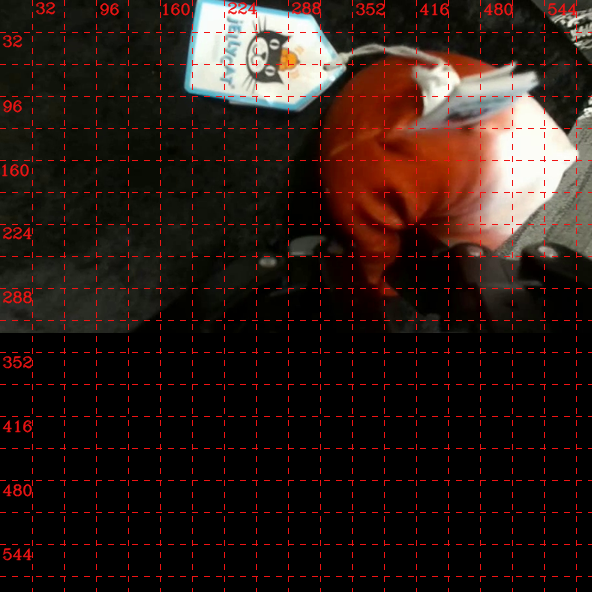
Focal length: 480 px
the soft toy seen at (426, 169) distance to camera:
13.7 centimetres.
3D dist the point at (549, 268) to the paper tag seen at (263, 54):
11.3 centimetres.
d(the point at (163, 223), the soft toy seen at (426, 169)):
9.3 centimetres.
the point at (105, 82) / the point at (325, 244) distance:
9.2 centimetres.
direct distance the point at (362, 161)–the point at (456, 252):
3.5 centimetres.
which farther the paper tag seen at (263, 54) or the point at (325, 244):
The paper tag seen at (263, 54).
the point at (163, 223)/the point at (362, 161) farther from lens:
The point at (163, 223).
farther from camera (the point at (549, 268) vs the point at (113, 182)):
The point at (113, 182).
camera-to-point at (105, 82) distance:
15.9 centimetres.
